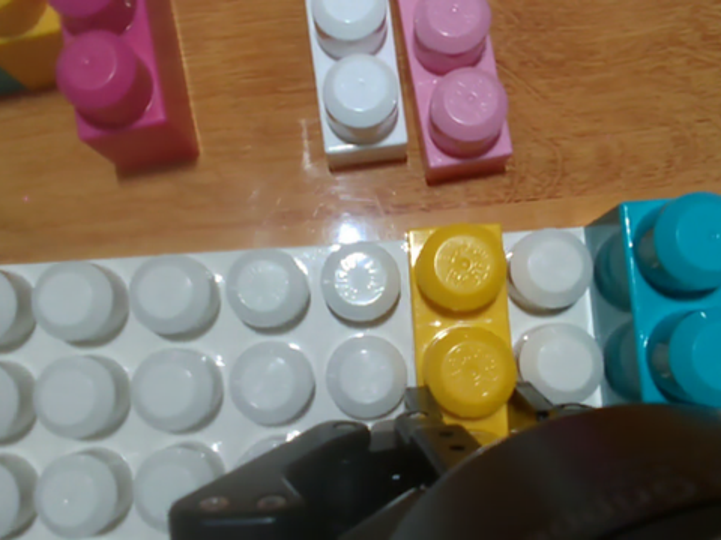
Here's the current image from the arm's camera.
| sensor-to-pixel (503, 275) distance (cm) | 21.1 |
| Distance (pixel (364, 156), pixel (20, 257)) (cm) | 13.9 |
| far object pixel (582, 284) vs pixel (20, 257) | pixel (20, 257) |
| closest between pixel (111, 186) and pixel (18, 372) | pixel (18, 372) |
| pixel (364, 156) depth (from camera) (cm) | 25.8 |
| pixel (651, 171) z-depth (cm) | 26.3 |
